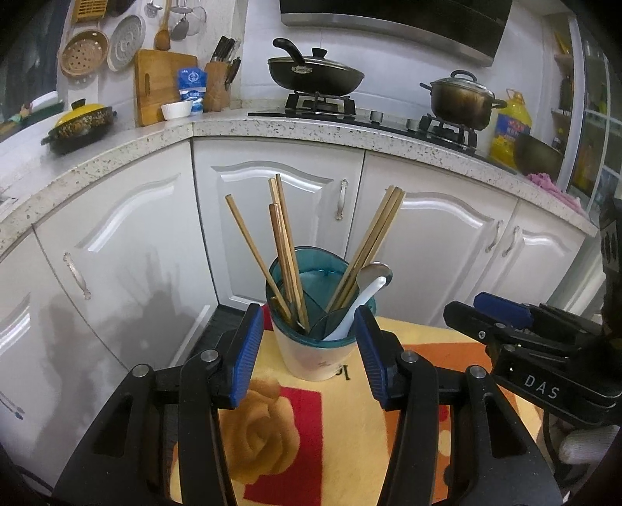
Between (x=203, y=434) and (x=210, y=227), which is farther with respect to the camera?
(x=210, y=227)

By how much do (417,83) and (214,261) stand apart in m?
1.10

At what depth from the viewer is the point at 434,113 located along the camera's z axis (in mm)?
619

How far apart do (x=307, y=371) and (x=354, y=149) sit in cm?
44.5

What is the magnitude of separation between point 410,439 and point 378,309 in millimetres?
768

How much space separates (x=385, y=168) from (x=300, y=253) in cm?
34.2

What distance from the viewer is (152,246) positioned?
1.619 feet

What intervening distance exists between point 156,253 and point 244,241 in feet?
0.90

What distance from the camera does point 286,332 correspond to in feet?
0.72

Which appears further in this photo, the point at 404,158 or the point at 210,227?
the point at 210,227

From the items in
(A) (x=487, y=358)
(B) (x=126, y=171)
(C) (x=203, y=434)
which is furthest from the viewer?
(B) (x=126, y=171)

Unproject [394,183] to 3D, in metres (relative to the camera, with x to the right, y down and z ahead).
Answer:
(0.202, -0.165, 0.515)

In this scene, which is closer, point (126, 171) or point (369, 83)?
point (126, 171)

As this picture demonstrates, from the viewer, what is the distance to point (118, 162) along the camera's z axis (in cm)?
30.9

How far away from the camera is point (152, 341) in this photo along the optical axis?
522 millimetres

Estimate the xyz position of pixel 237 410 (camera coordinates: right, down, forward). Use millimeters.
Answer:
(-88, 195, 245)

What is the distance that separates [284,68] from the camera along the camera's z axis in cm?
53.8

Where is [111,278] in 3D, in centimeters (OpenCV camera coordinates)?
(-40.2, 4.9, 36.8)

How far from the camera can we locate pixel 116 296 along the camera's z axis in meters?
0.39

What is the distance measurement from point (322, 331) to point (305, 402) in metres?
0.10

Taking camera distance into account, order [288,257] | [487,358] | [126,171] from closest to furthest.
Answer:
[288,257] → [487,358] → [126,171]

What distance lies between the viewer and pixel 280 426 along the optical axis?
0.775 ft

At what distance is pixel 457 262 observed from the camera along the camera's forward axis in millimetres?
597
